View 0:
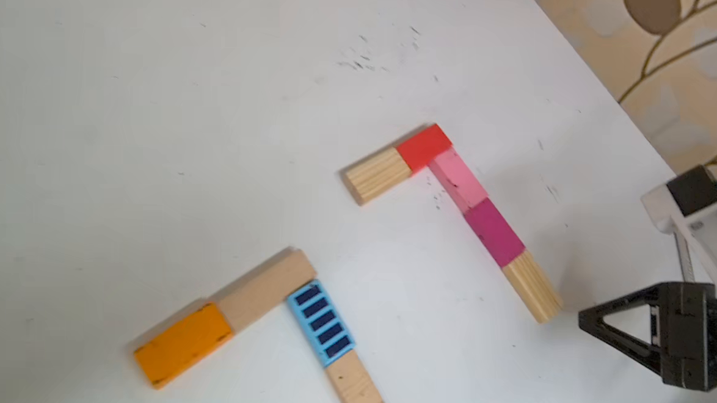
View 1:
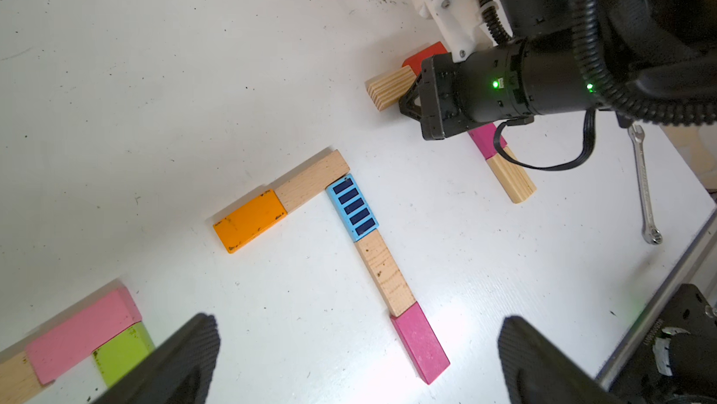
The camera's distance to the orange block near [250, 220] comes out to 261 millimeters.
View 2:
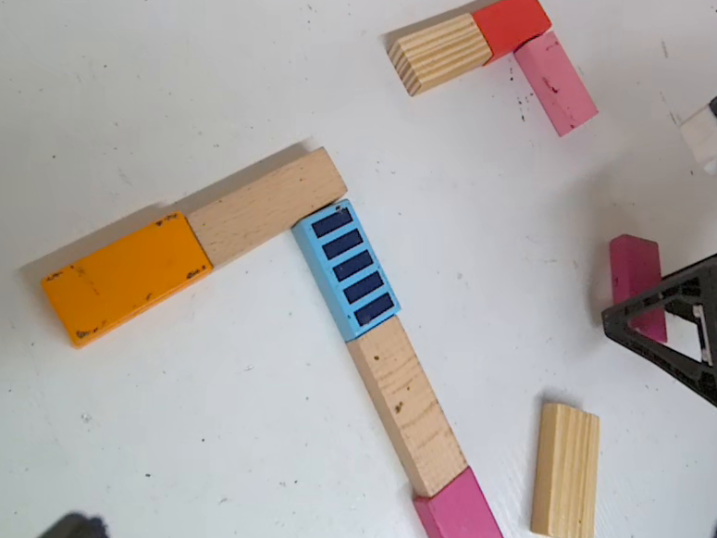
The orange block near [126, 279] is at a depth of 247 millimeters.
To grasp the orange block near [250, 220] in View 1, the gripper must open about 29 millimeters.
